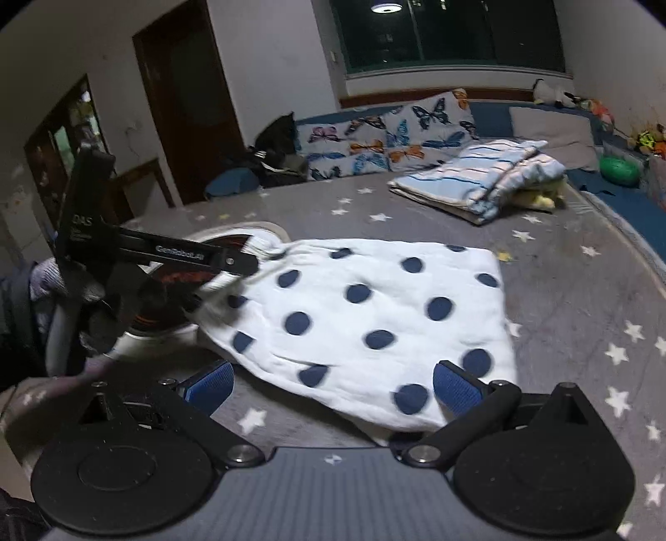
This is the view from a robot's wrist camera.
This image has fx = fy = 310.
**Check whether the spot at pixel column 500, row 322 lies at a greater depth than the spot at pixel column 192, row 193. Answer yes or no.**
no

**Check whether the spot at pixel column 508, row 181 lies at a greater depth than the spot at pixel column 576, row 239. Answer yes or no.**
yes

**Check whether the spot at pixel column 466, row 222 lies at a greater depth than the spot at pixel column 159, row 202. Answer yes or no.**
no

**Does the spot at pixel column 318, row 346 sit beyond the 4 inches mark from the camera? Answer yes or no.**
yes

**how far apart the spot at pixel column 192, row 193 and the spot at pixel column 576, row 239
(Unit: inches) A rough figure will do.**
about 128 inches

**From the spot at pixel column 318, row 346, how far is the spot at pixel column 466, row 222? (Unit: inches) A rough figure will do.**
about 11 inches

